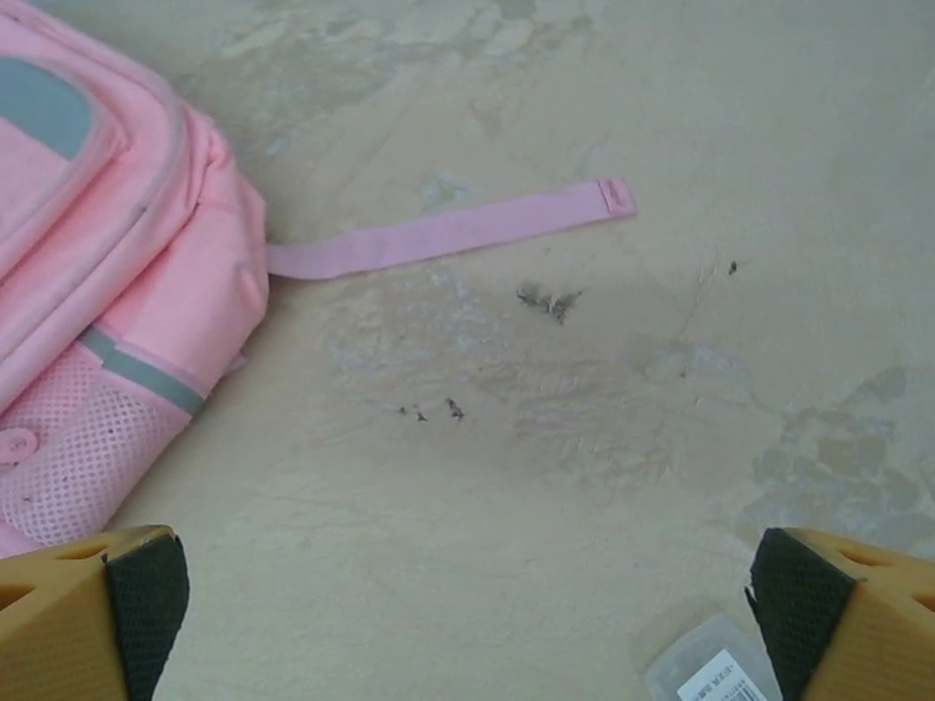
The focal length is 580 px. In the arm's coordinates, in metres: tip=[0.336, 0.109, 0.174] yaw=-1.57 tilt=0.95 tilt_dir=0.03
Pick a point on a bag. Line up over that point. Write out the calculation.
Bag: pixel (138, 262)
Going straight down, the gripper lands at: (491, 612)
Error right in the image ≈ -0.151 m
Error up in the image ≈ 0.138 m
Image right, in the arm's axes = (cos(yaw), sin(yaw)) = (cos(-1.57), sin(-1.57)) = (0.001, -1.000)
Image up, in the arm's axes = (-sin(yaw), cos(yaw)) = (1.000, 0.001)
Move = error right · image right + error up · image up = -0.151 · (0.001, -1.000) + 0.138 · (1.000, 0.001) = (0.138, 0.151) m
Target = tip + move = (0.336, 0.109) + (0.138, 0.151) = (0.474, 0.260) m
Length of the move = √(0.138² + 0.151²) = 0.205 m
Lined up before moving (within 0.02 m)? 0.205 ≥ 0.02, so no
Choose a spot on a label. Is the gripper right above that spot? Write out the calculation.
Label: pixel (722, 679)
Going straight down, the gripper lands at: (491, 612)
Error right in the image ≈ 0.083 m
Error up in the image ≈ -0.023 m
Image right, in the arm's axes = (cos(yaw), sin(yaw)) = (cos(-1.57), sin(-1.57)) = (0.001, -1.000)
Image up, in the arm's axes = (-sin(yaw), cos(yaw)) = (1.000, 0.001)
Move = error right · image right + error up · image up = 0.083 · (0.001, -1.000) + (-0.023) · (1.000, 0.001) = (-0.023, -0.083) m
Target = tip + move = (0.336, 0.109) + (-0.023, -0.083) = (0.313, 0.026) m
Length of the move = √((-0.023)² + (-0.083)²) = 0.086 m
Lined up (within 0.02 m)? 0.086 ≥ 0.02, so no
